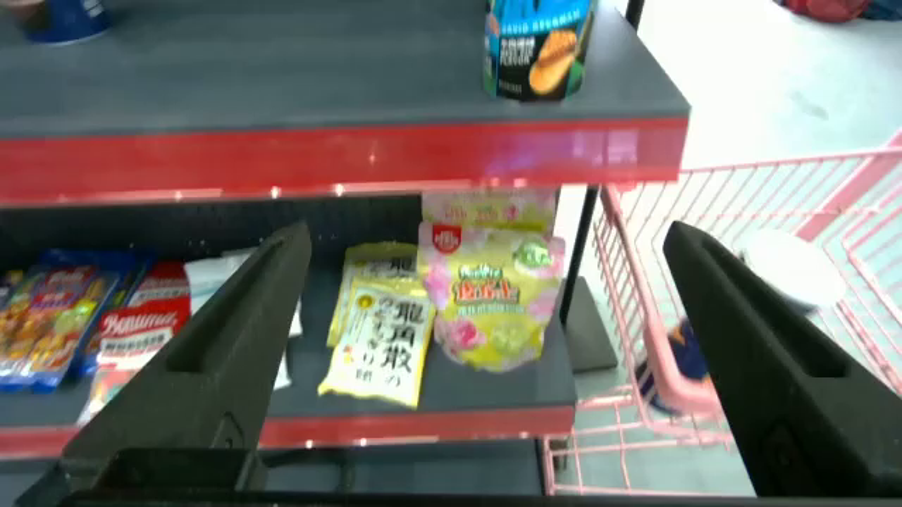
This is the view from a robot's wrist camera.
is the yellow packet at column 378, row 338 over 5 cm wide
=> Yes
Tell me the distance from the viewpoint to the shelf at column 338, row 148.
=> Measured from the camera, the shelf at column 338, row 148 is 28.1 cm away.
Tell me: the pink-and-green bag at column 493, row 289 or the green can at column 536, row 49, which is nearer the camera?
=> Depth-wise, of the pink-and-green bag at column 493, row 289 and the green can at column 536, row 49, the nearer is the green can.
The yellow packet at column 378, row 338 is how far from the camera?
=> The yellow packet at column 378, row 338 has a depth from the camera of 63.7 cm.
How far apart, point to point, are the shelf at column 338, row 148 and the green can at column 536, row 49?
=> The shelf at column 338, row 148 and the green can at column 536, row 49 sit about 13.0 cm from each other.
